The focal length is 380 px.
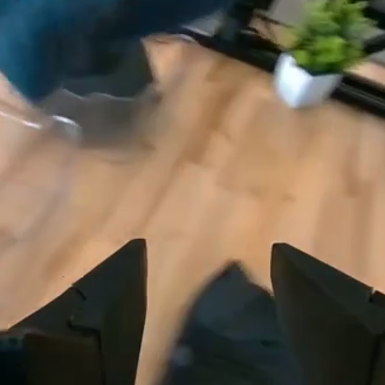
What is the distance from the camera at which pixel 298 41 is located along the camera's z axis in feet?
1.821

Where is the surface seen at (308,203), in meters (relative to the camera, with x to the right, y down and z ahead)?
(0.151, 0.014, 0.501)

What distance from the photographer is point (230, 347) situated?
32.2cm

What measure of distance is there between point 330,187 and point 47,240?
37.3 cm

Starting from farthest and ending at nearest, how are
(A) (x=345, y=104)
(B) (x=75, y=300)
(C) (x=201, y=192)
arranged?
(A) (x=345, y=104) → (C) (x=201, y=192) → (B) (x=75, y=300)

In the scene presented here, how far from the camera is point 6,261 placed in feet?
1.158

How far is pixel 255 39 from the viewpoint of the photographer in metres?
0.663

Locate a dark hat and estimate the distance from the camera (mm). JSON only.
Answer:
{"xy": [226, 316], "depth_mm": 337}

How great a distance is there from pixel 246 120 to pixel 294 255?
0.503m

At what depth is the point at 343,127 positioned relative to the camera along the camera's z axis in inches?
24.75

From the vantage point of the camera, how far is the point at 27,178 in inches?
16.49

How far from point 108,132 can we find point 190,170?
11.9cm

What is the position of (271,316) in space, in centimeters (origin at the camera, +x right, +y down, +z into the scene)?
(6.9, 10.8, 33.3)

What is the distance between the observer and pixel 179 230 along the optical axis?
1.398 ft

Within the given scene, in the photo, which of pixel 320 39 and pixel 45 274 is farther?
pixel 320 39

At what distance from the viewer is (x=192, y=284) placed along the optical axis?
0.388m

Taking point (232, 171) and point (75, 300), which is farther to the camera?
point (232, 171)

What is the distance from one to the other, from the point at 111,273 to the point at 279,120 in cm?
55.8
